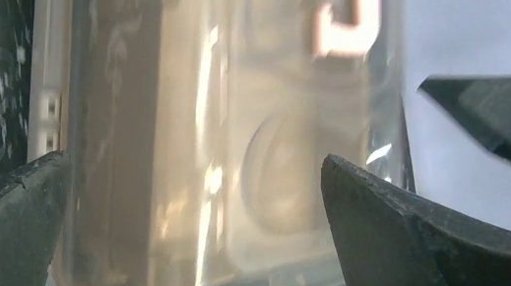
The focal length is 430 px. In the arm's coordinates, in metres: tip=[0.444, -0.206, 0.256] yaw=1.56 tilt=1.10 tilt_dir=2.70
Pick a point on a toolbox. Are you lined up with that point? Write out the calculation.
Toolbox: at (215, 108)
Where the gripper would land if it went straight down: (94, 155)
Gap right in the picture ≈ 0.037 m
Gap up in the picture ≈ 0.022 m
Picture right, in the arm's axes = (cos(yaw), sin(yaw)) = (cos(1.56), sin(1.56)) = (0.011, 1.000)
Picture up, in the arm's axes = (-sin(yaw), cos(yaw)) = (-1.000, 0.011)
Move = gap right * picture right + gap up * picture up = 0.037 * (0.011, 1.000) + 0.022 * (-1.000, 0.011) = (-0.022, 0.037) m
Target = tip + move = (0.444, -0.206) + (-0.022, 0.037) = (0.422, -0.169) m
Distance to move = sqrt((-0.022)^2 + 0.037^2) = 0.043 m
Lined up (within 0.02 m)? 0.043 >= 0.02, so no
